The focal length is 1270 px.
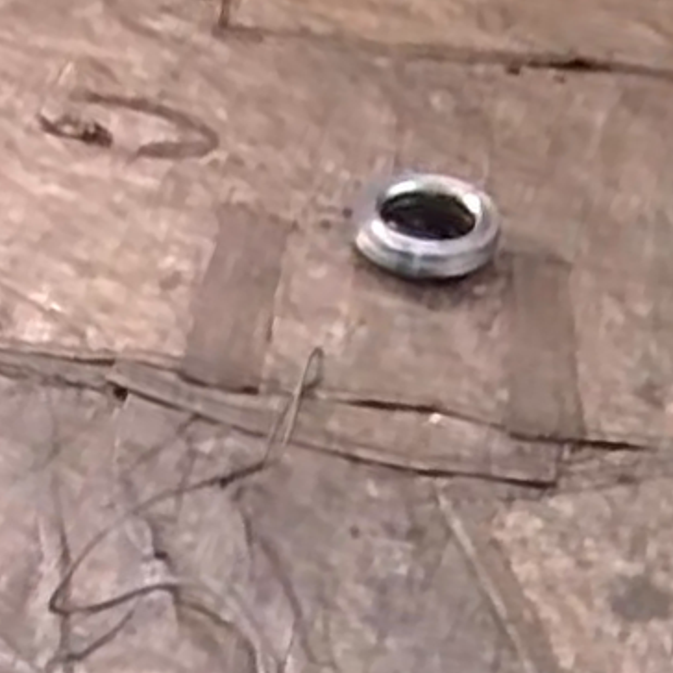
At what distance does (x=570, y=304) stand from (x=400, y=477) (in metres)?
0.295

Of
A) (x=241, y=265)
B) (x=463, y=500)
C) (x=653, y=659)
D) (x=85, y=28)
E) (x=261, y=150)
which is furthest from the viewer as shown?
(x=85, y=28)

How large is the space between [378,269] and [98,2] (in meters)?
0.696

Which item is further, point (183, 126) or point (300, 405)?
point (183, 126)

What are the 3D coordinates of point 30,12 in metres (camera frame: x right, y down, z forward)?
(-0.404, -0.428, 1.697)

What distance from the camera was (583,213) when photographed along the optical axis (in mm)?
1402

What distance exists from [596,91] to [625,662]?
84.2cm

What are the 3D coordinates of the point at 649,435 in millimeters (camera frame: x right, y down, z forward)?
(285, 90, 1142)

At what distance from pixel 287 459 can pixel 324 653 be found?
0.199 meters

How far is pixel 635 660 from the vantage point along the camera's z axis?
96.0 cm

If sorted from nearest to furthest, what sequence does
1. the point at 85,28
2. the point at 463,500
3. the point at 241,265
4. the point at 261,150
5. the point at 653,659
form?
1. the point at 653,659
2. the point at 463,500
3. the point at 241,265
4. the point at 261,150
5. the point at 85,28

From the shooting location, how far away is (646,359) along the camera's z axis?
121.8 cm

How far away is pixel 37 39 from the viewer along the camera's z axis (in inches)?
64.28

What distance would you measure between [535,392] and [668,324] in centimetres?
16.9

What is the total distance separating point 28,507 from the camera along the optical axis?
102.9 cm

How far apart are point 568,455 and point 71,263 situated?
532 mm

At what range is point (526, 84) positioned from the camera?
63.82 inches

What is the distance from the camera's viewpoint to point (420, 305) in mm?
1266

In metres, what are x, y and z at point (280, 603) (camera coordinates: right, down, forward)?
(-0.044, 0.207, 0.978)

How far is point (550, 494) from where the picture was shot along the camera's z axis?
108.7cm

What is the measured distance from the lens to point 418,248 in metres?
1.287

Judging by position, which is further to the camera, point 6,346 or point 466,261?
point 466,261

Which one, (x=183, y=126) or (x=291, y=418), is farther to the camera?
(x=183, y=126)
